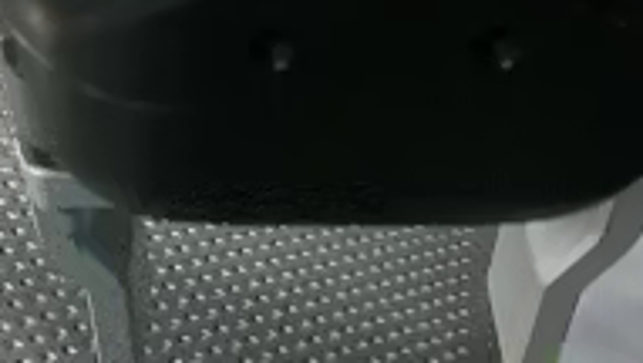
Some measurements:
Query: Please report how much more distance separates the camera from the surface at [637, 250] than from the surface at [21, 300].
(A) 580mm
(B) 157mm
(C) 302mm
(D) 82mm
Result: C
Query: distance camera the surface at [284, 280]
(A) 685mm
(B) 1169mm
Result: A
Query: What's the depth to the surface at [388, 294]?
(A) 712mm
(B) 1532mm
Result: A
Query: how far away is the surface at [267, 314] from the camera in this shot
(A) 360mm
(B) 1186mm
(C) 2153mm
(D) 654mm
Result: D
